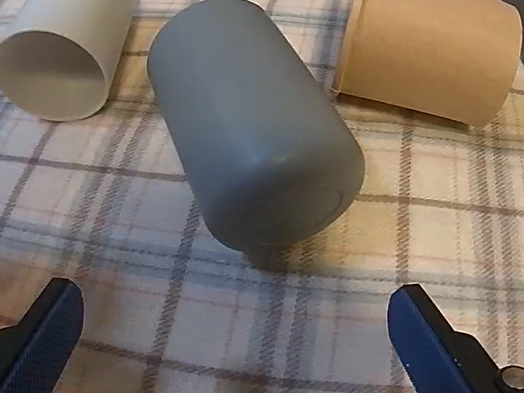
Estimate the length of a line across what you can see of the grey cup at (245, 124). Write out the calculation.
Real span ≈ 11.8 cm
Endpoints: (177, 13), (313, 235)
Span in the image = √((313 − 177)² + (235 − 13)²) = 260 px
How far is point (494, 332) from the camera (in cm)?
16.2
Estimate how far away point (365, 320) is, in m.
0.173
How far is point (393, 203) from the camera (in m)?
0.205
